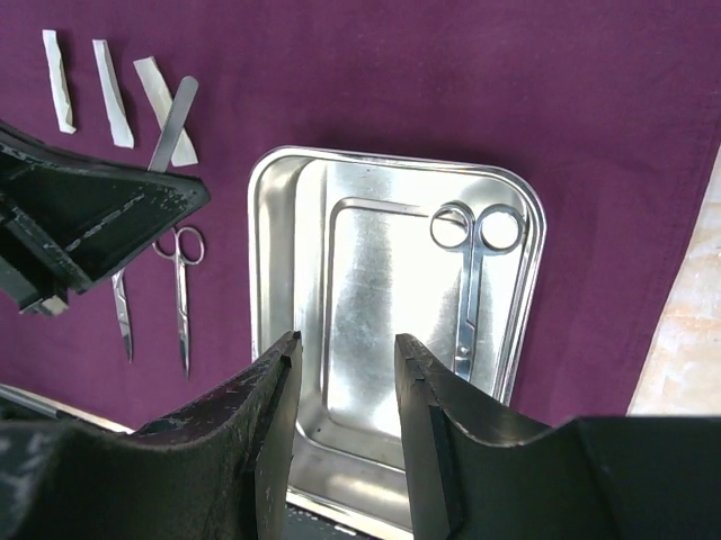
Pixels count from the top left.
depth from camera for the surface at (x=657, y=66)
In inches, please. About 7.9 inches
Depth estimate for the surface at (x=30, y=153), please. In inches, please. About 7.7 inches
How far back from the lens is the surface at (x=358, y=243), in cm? About 28.4 centimetres
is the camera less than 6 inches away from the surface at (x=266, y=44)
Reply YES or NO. NO
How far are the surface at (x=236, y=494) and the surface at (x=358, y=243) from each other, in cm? About 22.5 centimetres
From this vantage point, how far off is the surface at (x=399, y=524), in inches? About 11.5 inches
